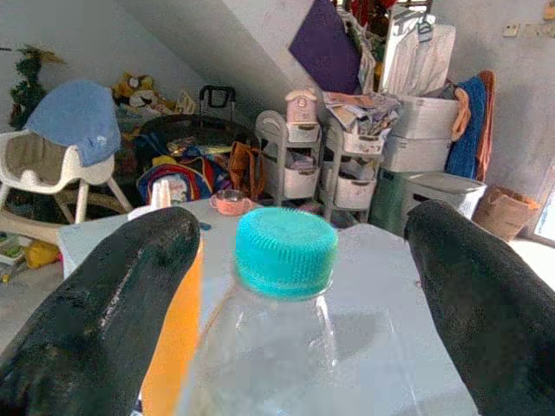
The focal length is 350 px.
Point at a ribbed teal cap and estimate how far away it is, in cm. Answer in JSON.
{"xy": [285, 252], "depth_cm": 8.7}
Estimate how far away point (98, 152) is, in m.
1.272
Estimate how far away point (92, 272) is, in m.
0.064
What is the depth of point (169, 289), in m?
0.083
